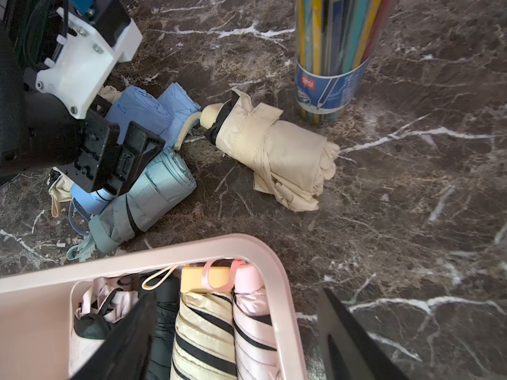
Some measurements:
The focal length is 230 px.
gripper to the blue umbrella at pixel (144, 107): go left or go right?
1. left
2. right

1

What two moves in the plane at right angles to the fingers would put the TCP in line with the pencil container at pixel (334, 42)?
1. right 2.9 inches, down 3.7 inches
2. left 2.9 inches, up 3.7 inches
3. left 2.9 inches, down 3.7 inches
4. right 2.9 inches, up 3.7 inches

4

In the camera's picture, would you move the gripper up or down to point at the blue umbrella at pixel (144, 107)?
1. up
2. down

1

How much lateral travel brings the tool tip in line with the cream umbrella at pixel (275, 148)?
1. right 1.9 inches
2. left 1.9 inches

1

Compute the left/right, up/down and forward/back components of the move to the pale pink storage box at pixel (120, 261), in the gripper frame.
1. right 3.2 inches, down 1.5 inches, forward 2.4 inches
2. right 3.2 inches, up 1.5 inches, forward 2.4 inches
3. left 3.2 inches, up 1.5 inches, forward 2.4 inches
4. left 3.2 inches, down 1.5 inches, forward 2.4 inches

4

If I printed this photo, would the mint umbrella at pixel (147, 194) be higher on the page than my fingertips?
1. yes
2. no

1

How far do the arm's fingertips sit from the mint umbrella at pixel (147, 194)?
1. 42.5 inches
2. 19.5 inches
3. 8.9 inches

3

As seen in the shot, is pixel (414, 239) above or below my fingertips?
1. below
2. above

2

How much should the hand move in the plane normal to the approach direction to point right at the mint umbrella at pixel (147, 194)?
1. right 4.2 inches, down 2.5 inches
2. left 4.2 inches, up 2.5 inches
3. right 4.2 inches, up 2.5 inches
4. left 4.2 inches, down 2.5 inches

4

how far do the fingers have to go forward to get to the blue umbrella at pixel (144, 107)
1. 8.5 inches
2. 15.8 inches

1

